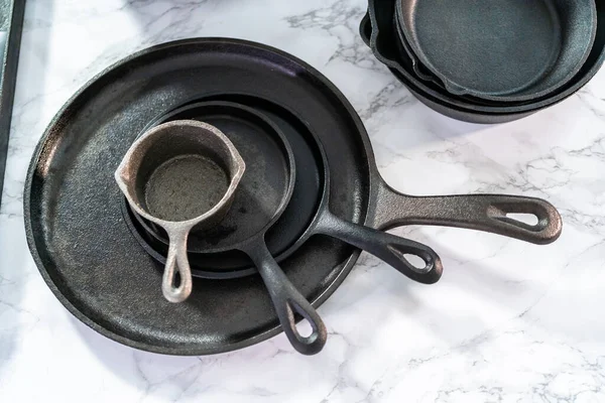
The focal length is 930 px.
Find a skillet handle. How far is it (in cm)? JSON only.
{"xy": [470, 214], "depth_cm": 67.2}
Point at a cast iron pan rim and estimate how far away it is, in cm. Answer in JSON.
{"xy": [184, 349], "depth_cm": 68.0}
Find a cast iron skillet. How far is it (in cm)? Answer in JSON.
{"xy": [129, 272], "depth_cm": 70.7}
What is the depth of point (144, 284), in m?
0.705
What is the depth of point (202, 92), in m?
0.746
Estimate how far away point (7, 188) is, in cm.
75.3
